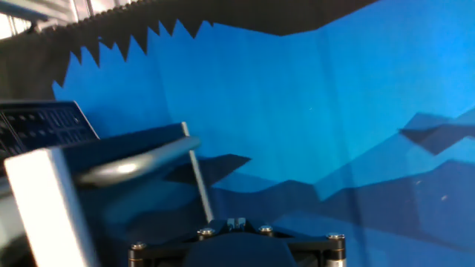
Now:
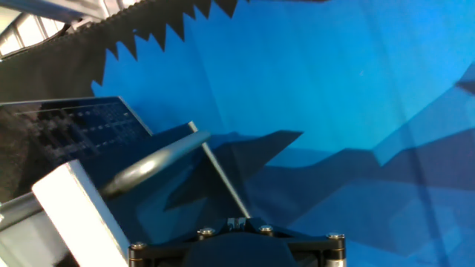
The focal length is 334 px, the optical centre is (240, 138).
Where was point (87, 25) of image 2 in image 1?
[53, 27]
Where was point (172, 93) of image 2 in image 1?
[129, 103]
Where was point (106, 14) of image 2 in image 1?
[75, 18]
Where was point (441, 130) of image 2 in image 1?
[381, 174]
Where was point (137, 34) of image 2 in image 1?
[102, 42]
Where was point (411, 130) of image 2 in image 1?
[353, 170]
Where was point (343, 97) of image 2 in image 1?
[292, 130]
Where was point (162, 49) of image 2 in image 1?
[124, 59]
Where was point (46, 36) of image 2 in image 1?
[15, 32]
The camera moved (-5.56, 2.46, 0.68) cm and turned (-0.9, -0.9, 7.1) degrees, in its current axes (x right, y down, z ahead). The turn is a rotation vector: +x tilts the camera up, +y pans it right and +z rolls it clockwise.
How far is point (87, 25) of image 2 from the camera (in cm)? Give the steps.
Same point in image 1: (53, 27)
Lens distortion: small
With the camera's turn undone = (53, 27) rotated by (0.9, 0.9, -7.1) degrees = (46, 46)
Shift in x = 46 − 87 = -41 px
Pixels from centre = 46 − 240 = -194 px
Depth = (focal length × move right − pixels from centre × move ahead) / shift = (334 × (-5.56) − (-194) × 0.68) / (-41) = (-1857.04 − (-131.92)) / (-41) = -1725.12 / (-41) = 42.1 cm
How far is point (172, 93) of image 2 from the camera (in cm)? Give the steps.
Same point in image 1: (129, 103)
Lens distortion: small
With the camera's turn undone = (129, 103) rotated by (0.9, 0.9, -7.1) degrees = (131, 112)
Shift in x = 131 − 172 = -41 px
Pixels from centre = 131 − 240 = -109 px
Depth = (focal length × move right − pixels from centre × move ahead) / shift = (334 × (-5.56) − (-109) × 0.68) / (-41) = (-1857.04 − (-74.12)) / (-41) = -1782.92 / (-41) = 43.5 cm
